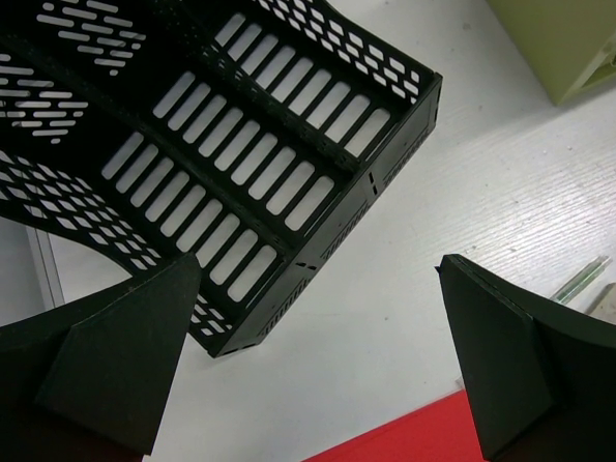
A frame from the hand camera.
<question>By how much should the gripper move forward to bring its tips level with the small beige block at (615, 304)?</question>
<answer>5.8 centimetres.</answer>
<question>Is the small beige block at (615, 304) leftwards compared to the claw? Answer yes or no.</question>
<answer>No.</answer>
